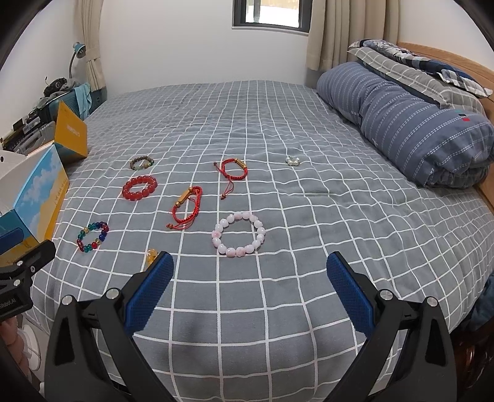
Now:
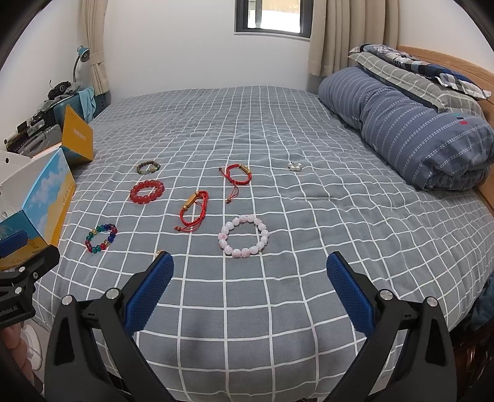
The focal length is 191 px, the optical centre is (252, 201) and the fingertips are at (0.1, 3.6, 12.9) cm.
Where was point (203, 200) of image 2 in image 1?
[196, 196]
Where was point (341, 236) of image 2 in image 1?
[342, 233]
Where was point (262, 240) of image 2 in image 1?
[258, 238]
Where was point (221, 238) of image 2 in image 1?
[215, 236]
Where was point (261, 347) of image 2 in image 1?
[256, 352]
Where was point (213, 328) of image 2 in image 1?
[206, 332]
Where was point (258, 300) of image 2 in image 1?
[253, 303]
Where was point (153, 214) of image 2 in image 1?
[145, 211]
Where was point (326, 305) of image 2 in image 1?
[326, 308]
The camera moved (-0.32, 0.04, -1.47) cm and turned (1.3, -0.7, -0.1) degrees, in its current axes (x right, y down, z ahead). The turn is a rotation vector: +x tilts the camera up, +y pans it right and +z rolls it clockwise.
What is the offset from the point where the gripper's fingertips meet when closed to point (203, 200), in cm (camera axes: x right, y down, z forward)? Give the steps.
Same point in image 1: (196, 196)
Lens distortion: small
With the camera's turn undone = (196, 196) rotated by (-1.3, 0.7, 0.1) degrees = (199, 200)
Parallax in x = 199 - 203 = -4 px, too small to triangulate
Depth ≈ 31.0 cm
Right of the camera ≈ -8.1 cm
Down from the camera ≈ -0.1 cm
From the fingertips = (right, down, depth) - fingertips = (-8.1, -0.1, 31.0) - (0.1, 3.6, 12.9) = (-8.2, -3.7, 18.1) cm
Between the fingers? no
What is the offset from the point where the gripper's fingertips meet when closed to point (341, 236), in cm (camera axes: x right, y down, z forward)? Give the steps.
Same point in image 1: (342, 233)
Lens distortion: small
With the camera's turn undone = (342, 233) rotated by (-1.3, 0.7, 0.1) degrees = (345, 238)
Parallax in x = 345 - 341 = 4 px, too small to triangulate
Depth ≈ 26.7 cm
Right of the camera ≈ 13.9 cm
Down from the camera ≈ 5.3 cm
From the fingertips = (right, down, depth) - fingertips = (13.9, 5.3, 26.7) - (0.1, 3.6, 12.9) = (13.8, 1.7, 13.8) cm
Between the fingers? no
